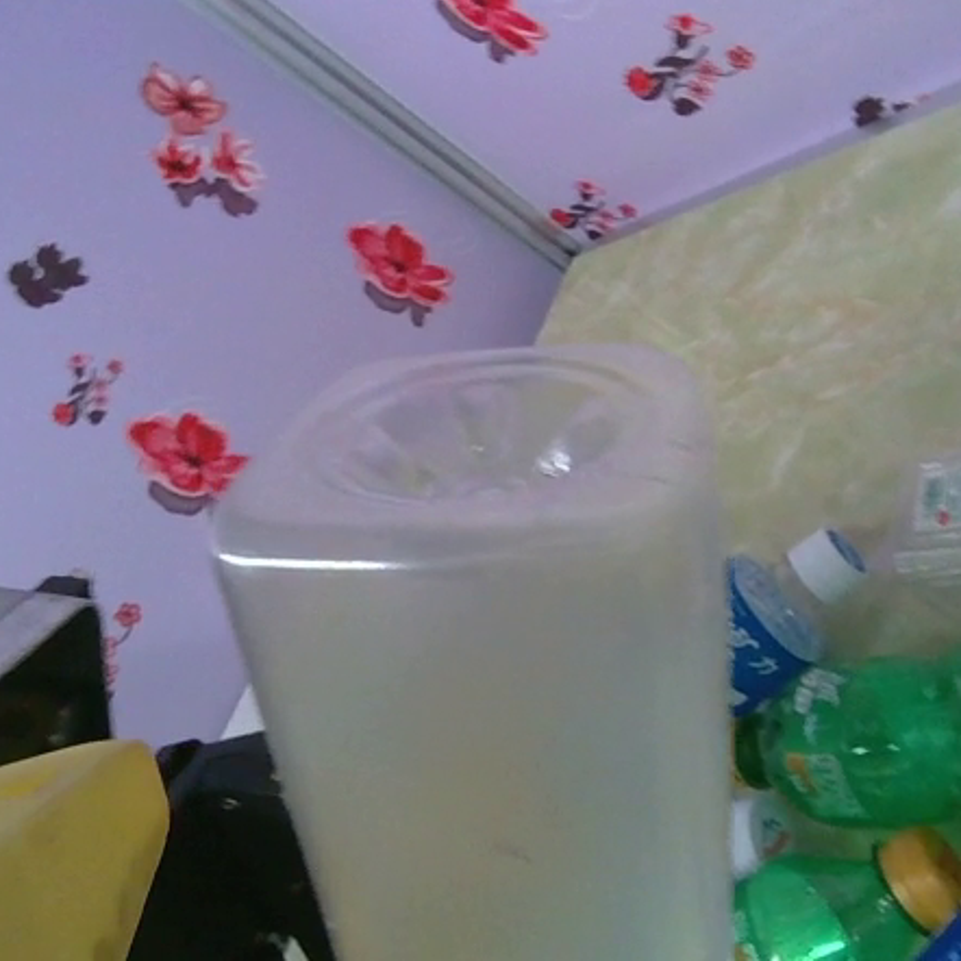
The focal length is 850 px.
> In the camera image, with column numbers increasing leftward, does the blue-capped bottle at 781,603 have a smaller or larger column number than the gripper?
smaller
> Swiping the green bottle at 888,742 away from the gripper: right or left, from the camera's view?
right
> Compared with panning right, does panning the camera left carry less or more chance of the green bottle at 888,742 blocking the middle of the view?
less
